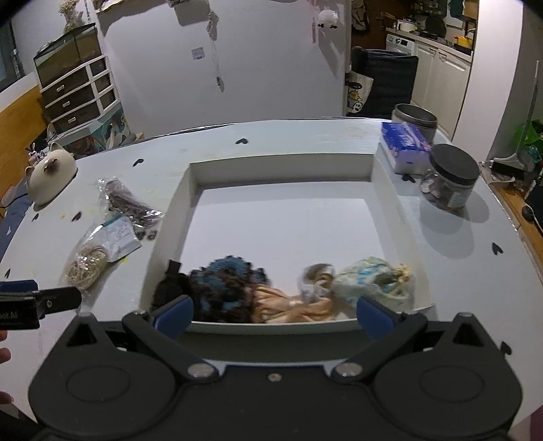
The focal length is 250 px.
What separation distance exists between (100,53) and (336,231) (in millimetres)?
1357

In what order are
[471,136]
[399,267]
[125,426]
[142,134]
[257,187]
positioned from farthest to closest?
[471,136], [142,134], [257,187], [399,267], [125,426]

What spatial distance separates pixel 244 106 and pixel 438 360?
1276mm

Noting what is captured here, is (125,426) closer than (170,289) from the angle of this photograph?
Yes

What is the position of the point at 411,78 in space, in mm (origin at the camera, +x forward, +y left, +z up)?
(1014, -718, 838)

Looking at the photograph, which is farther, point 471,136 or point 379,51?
point 471,136

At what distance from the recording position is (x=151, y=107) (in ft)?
3.51

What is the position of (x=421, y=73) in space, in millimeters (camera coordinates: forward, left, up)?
(1739, -1380, 1551)

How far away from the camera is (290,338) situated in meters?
0.26

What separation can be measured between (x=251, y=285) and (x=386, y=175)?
0.26m

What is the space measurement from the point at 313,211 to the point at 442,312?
23.7 centimetres

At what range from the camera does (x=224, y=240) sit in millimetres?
355

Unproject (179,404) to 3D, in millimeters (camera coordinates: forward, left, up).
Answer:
(42, 21, -36)

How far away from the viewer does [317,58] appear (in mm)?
937

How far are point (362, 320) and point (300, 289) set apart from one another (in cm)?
14.7

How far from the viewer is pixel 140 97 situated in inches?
40.00

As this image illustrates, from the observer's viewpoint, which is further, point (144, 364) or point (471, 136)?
point (471, 136)

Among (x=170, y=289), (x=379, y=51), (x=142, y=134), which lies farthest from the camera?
(x=142, y=134)

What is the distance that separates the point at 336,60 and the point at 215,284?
1160mm

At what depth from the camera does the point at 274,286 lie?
0.30 meters

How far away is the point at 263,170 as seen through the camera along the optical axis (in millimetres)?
415

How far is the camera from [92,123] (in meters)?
0.82

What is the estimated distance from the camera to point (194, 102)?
3.557 ft
